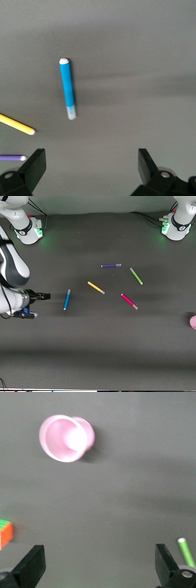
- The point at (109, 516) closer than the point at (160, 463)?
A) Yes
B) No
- B)
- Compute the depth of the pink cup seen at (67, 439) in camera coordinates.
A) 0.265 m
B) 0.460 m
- B)
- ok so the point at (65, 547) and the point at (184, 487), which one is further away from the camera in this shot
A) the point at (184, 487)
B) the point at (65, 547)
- B)
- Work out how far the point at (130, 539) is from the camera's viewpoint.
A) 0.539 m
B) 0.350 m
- A)
